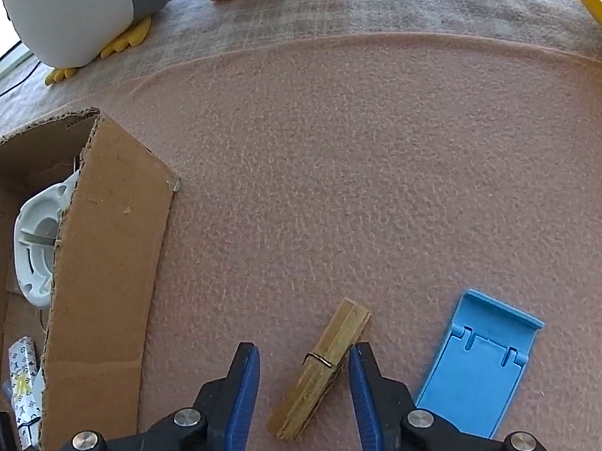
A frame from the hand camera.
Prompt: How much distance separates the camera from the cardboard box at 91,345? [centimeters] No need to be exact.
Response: 12

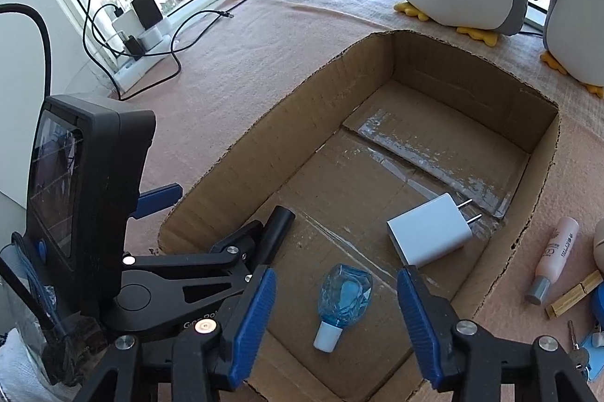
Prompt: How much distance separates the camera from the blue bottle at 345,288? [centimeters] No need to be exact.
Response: 17

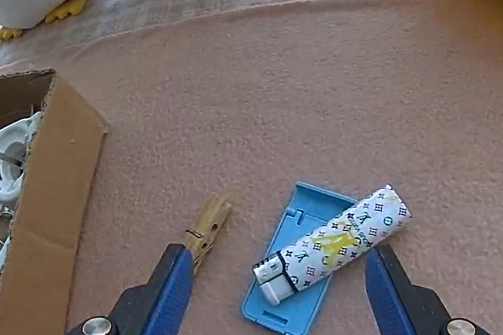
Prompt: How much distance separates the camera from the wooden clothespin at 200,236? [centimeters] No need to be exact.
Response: 20

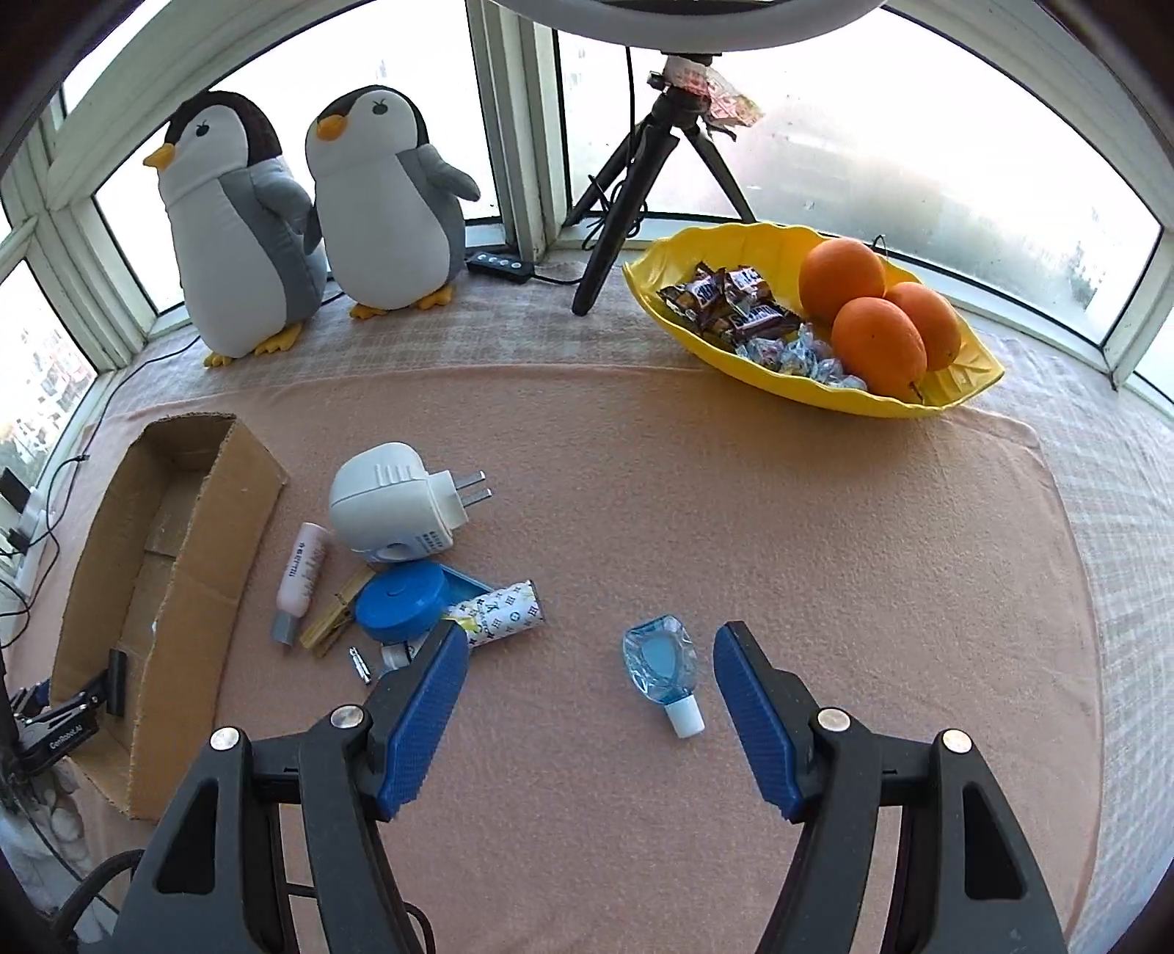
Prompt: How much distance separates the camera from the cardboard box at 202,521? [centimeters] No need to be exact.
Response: 19

